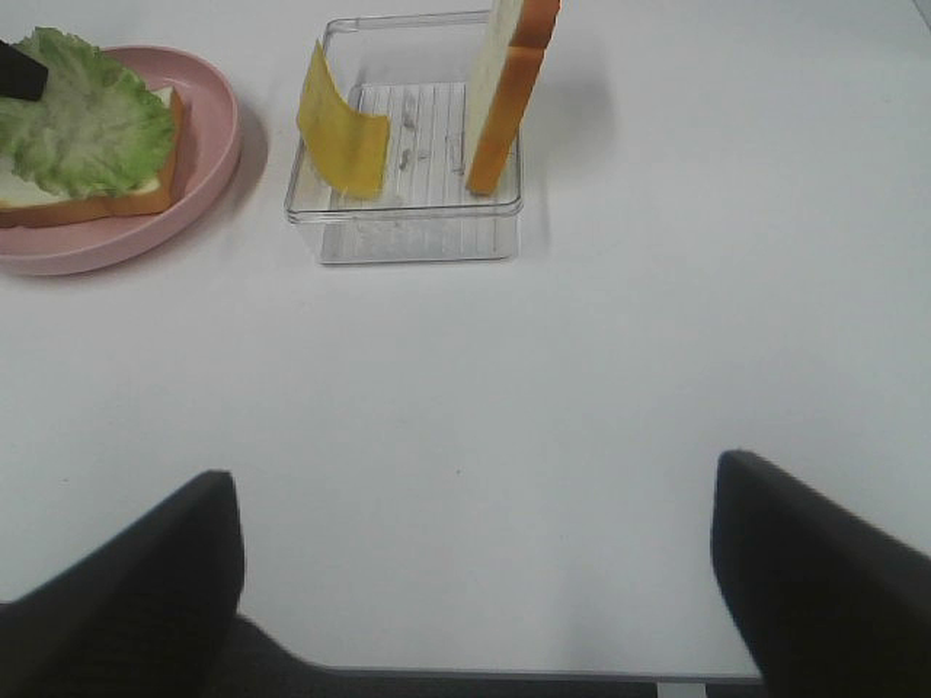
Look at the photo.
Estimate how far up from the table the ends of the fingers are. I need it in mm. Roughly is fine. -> 221 millimetres
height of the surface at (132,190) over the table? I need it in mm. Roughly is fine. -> 31 millimetres
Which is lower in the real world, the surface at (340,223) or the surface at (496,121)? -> the surface at (340,223)
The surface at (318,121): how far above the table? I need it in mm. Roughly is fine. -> 49 millimetres
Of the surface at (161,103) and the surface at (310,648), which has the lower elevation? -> the surface at (310,648)
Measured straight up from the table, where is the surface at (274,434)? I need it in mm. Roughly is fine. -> 0 millimetres
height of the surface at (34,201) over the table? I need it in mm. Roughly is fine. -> 29 millimetres
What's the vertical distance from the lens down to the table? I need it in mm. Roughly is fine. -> 337 millimetres
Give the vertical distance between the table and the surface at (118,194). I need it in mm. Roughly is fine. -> 32 millimetres
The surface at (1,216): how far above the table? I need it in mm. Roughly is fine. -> 21 millimetres
